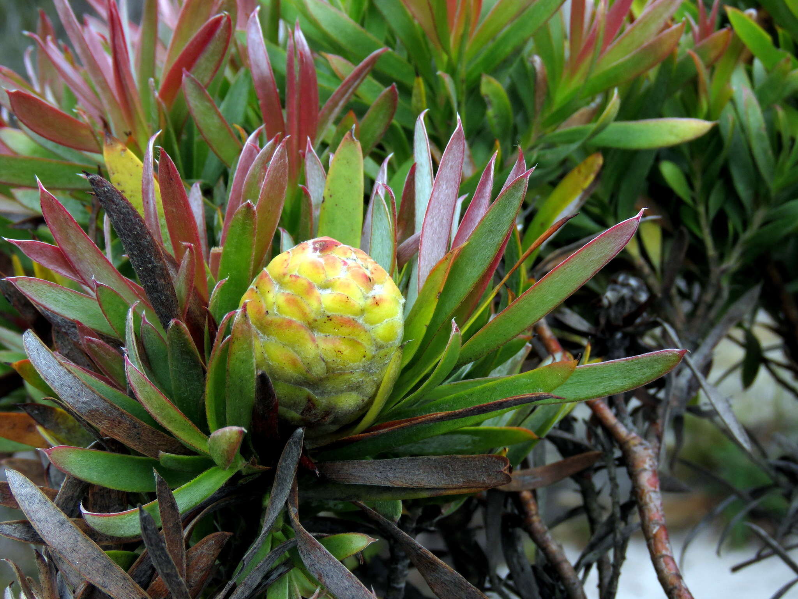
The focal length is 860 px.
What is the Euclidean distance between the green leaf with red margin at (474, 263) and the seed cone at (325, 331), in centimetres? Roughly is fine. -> 4 centimetres.
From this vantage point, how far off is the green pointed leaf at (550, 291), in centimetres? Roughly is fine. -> 18 centimetres.
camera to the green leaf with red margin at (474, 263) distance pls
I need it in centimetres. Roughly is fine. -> 18 centimetres.
